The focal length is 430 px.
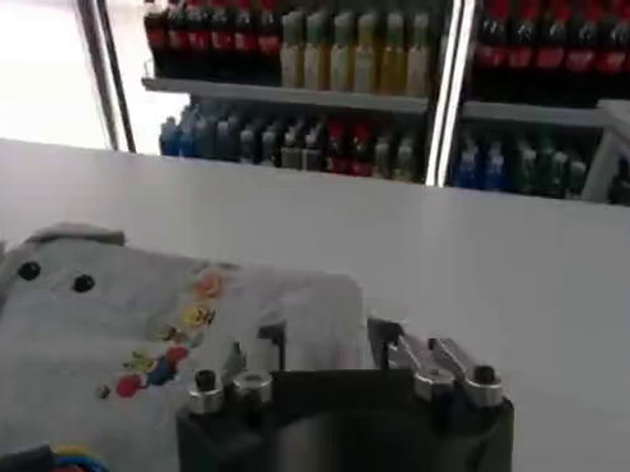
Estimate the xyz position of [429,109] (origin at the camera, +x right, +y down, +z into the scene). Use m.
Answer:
(0.310, -0.341, 1.153)

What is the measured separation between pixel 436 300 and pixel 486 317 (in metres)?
0.039

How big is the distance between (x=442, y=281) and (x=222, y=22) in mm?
1150

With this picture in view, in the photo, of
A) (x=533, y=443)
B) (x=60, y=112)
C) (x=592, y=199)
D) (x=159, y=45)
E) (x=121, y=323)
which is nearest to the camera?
(x=533, y=443)

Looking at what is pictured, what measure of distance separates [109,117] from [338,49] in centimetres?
147.1

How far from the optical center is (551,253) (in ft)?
1.318

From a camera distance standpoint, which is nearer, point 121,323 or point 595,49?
point 121,323

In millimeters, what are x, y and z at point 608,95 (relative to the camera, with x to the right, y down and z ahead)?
(761, -363, 1087)

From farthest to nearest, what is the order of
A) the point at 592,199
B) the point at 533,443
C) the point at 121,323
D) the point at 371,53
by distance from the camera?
the point at 371,53, the point at 592,199, the point at 121,323, the point at 533,443

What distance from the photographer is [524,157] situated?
118.5 cm

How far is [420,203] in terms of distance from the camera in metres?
0.487

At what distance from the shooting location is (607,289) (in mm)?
356

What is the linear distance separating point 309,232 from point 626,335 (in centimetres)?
27.6

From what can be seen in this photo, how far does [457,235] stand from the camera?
426 mm

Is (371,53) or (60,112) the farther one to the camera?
(60,112)

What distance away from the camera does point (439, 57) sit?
1.045 metres

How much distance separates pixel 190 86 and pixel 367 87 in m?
0.544

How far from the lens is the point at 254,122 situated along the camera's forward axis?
4.738 ft

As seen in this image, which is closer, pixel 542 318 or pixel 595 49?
pixel 542 318

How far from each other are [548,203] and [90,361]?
19.20 inches

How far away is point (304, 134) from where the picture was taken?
54.30 inches

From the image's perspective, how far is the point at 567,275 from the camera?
1.226ft

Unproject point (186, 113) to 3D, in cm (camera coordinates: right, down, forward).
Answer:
(-46.9, -44.6, 156.5)
